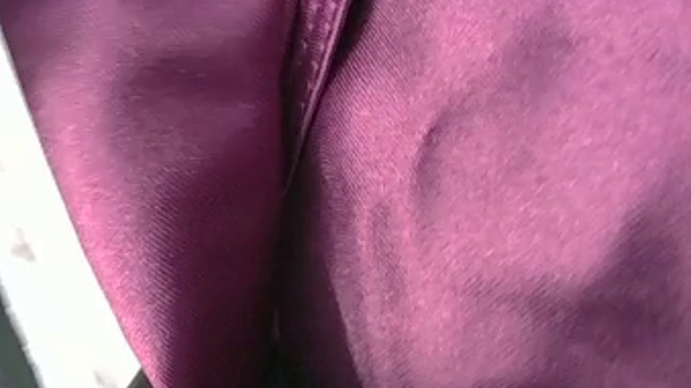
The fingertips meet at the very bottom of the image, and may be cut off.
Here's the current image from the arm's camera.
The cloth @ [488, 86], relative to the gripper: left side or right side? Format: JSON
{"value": "right"}
